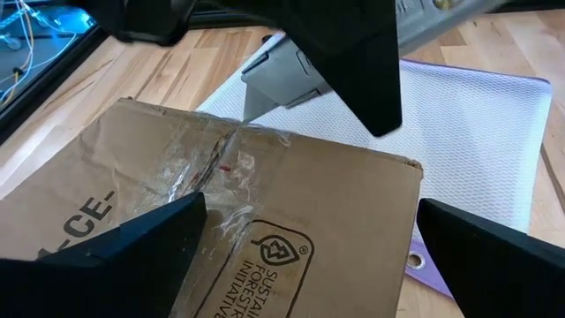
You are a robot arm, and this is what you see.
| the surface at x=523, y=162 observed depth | 24.8 centimeters. |
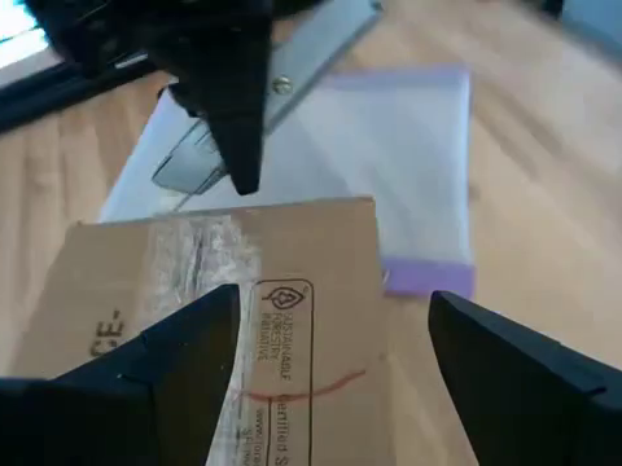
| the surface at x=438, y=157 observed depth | 38.1 centimeters. |
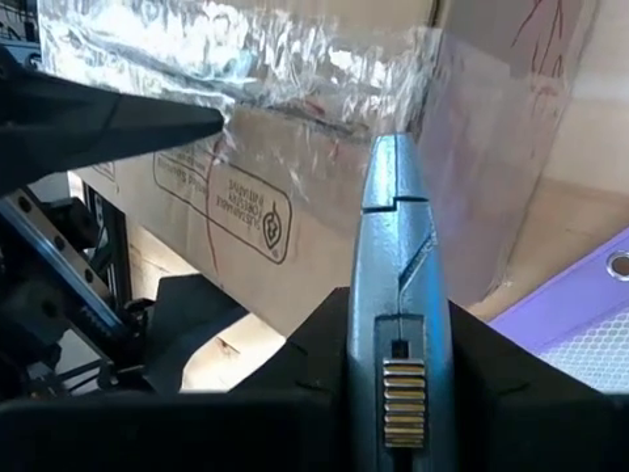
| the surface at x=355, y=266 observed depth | 7.6 centimeters. |
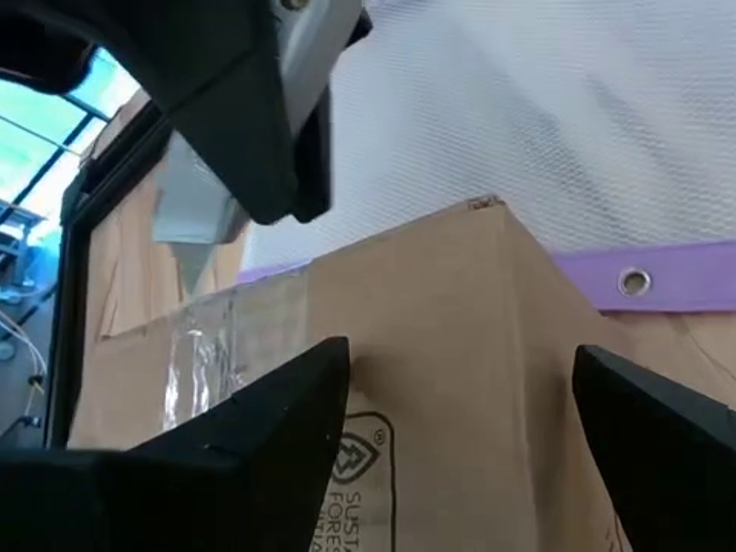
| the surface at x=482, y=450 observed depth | 9.5 centimeters. |
